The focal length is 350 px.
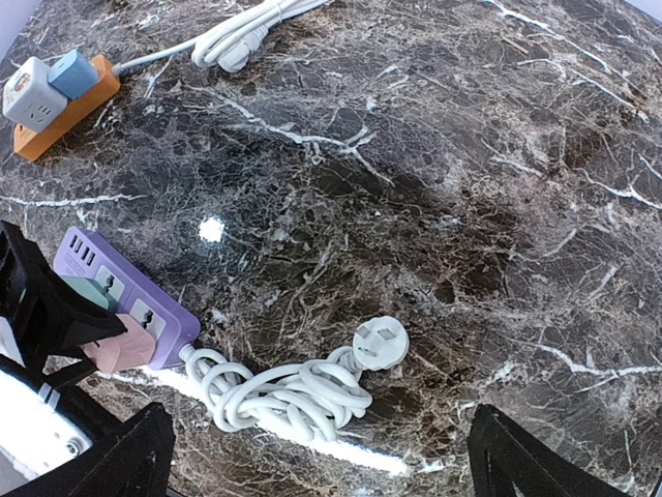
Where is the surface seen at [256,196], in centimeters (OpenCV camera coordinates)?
(-5.3, -4.4, 28.5)

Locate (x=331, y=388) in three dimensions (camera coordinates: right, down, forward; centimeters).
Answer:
(0.6, 8.6, 20.8)

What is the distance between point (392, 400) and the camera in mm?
242

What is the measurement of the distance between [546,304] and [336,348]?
16.9cm

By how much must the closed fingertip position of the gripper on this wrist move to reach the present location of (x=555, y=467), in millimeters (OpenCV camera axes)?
(51, -4, -37)

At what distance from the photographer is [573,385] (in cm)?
22.2

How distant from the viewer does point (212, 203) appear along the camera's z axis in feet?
0.947

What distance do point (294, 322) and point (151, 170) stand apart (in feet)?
0.642

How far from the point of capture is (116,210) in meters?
0.302

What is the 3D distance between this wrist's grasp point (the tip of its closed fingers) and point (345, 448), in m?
0.176

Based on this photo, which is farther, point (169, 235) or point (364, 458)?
point (169, 235)

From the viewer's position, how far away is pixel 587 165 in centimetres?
25.3

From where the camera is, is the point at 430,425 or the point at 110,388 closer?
the point at 430,425

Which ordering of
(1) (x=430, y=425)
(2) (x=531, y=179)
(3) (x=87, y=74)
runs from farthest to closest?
(3) (x=87, y=74), (2) (x=531, y=179), (1) (x=430, y=425)

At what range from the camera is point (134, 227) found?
0.970 ft

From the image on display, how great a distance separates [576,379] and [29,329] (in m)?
0.366

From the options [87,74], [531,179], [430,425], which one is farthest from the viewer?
[87,74]

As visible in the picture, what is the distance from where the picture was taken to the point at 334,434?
0.207 meters

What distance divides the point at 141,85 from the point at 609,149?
1.602 feet

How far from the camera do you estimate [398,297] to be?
25.5 centimetres

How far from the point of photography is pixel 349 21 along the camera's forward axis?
30.9 cm

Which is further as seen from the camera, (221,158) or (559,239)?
(221,158)

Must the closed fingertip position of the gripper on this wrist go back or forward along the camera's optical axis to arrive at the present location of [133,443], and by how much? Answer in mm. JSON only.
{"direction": "back", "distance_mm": 23}

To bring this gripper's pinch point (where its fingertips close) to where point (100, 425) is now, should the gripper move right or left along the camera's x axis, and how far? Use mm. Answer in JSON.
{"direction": "left", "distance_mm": 90}

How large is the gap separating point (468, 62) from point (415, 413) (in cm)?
30.9

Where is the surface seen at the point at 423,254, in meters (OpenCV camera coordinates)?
(0.077, 0.003, 0.259)

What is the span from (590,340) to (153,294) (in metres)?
0.352
